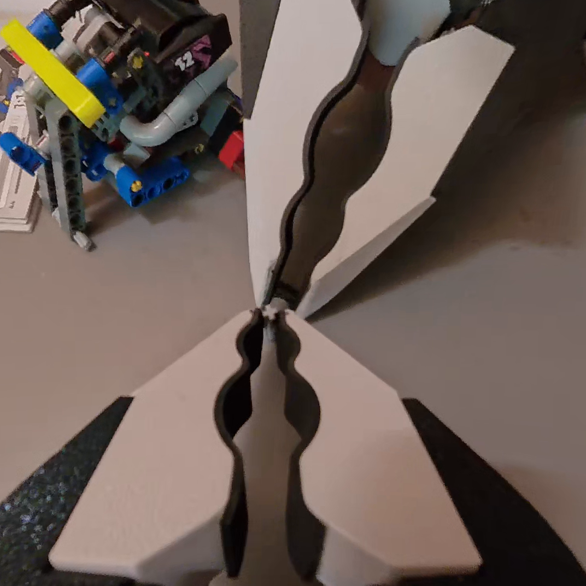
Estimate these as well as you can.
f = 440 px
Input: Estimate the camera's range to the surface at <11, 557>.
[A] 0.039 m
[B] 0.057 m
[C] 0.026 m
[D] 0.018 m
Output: B
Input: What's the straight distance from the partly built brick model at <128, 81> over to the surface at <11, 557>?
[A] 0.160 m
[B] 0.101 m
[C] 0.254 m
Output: A
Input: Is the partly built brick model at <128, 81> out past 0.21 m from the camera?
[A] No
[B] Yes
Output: A
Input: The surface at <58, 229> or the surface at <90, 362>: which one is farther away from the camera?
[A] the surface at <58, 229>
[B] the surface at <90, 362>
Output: A
